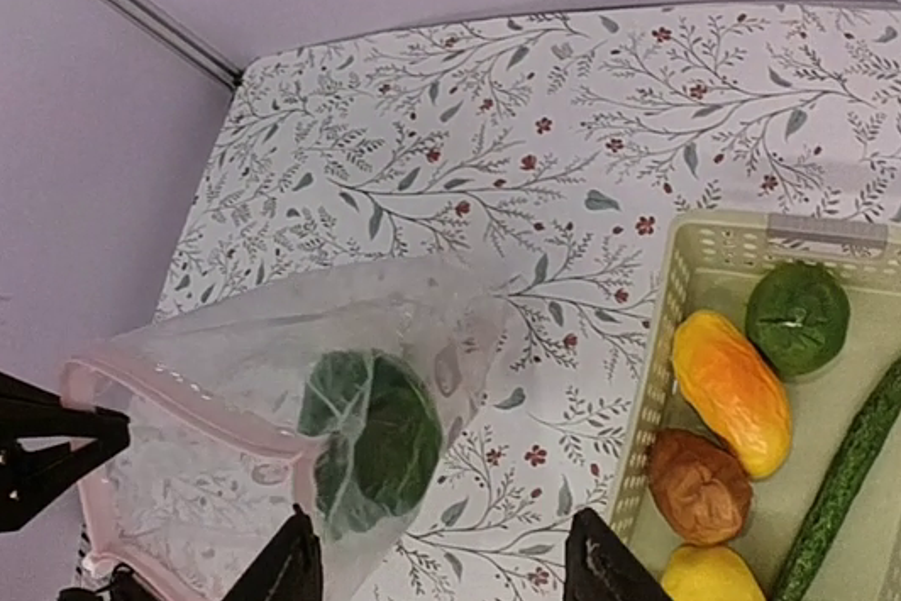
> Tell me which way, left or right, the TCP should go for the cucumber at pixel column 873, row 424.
right
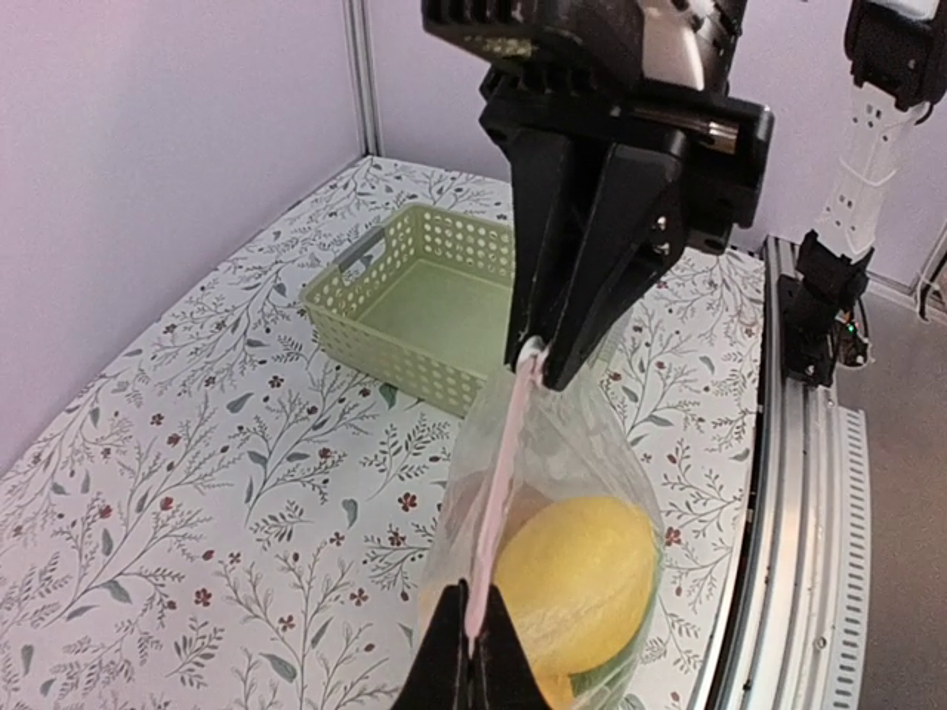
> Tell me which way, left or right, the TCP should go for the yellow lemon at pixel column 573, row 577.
right
